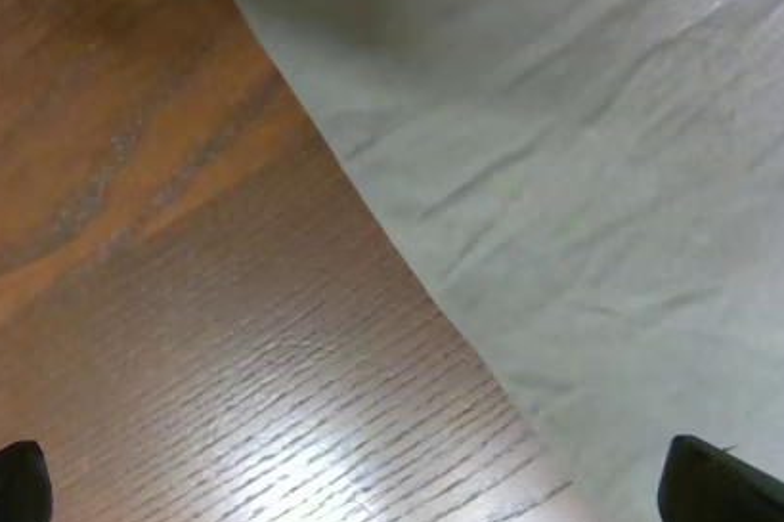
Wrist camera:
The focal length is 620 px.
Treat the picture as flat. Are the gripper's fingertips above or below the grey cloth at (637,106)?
below

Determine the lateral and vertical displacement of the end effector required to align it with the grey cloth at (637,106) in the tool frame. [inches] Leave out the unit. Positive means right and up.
3.5, 1.4

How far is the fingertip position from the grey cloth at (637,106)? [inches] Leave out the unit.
6.1

